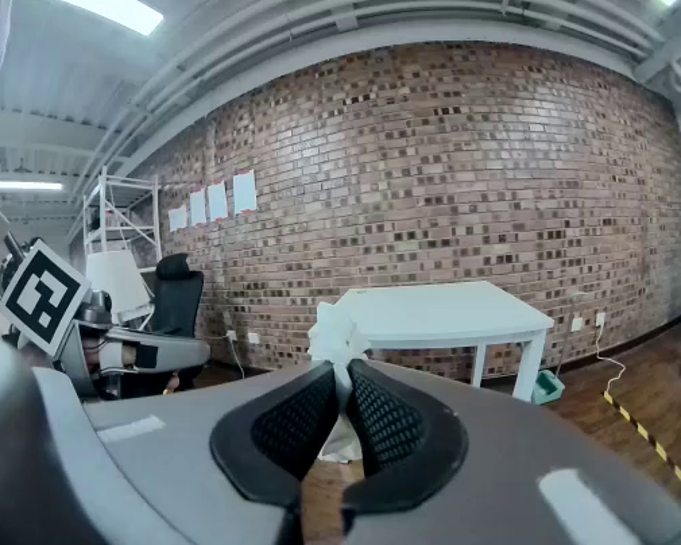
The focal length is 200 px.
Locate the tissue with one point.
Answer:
(336,324)

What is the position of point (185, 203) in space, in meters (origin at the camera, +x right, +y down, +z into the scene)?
(-1.441, -0.626, 1.554)

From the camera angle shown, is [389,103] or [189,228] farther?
[189,228]

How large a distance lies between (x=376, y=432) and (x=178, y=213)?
7.441 ft

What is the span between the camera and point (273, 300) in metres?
1.421

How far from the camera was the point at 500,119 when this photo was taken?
826 millimetres

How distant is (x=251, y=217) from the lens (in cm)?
137.0

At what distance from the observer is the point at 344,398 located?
10.1cm

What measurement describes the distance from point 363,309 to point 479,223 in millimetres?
816

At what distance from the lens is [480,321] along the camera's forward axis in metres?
0.572

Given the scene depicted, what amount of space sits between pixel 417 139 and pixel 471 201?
0.474 m

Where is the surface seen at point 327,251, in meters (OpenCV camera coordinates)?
(-0.084, -0.130, 1.254)

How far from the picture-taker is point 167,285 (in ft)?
3.835

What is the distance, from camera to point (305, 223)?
4.146 feet

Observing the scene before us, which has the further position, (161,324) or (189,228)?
(189,228)

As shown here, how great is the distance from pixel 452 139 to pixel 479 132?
0.589ft

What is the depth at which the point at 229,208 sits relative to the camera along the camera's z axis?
141.2 centimetres

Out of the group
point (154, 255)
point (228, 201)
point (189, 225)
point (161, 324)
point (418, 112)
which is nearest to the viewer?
point (418, 112)
